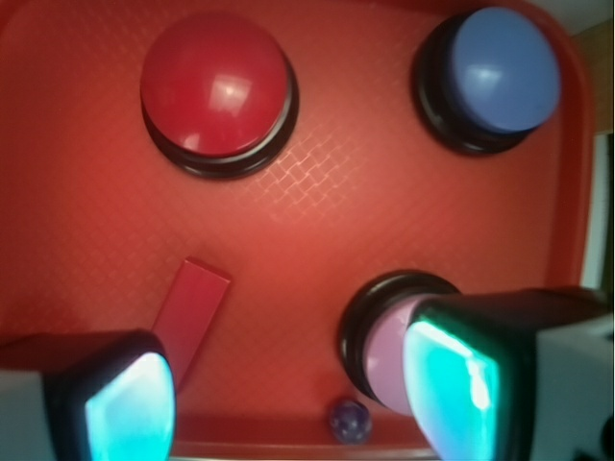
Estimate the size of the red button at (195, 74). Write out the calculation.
Physical size ≈ 7.1 cm
Edges: (148, 51), (280, 117)
Size in pixels = √((280 - 148)² + (117 - 51)²) = 148 px
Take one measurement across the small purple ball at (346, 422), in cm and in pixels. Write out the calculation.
Physical size ≈ 2.5 cm
Edges: (330, 422), (371, 422)
Size in pixels = 371 - 330 = 41 px
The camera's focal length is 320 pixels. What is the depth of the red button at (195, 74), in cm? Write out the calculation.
Distance from the camera = focal length · physical size / size in pixels = 320 · 7.1 / 148 = 15.4 cm
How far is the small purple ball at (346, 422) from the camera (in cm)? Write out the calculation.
Distance from the camera = focal length · physical size / size in pixels = 320 · 2.5 / 41 = 19.5 cm
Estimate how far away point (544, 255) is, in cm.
20.4
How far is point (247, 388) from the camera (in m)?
0.195
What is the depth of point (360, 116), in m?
0.185
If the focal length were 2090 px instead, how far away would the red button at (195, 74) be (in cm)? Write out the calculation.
Distance from the camera = focal length · physical size / size in pixels = 2090 · 7.1 / 148 = 100.3 cm
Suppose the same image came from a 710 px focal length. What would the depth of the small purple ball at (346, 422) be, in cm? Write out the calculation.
Distance from the camera = focal length · physical size / size in pixels = 710 · 2.5 / 41 = 43.3 cm
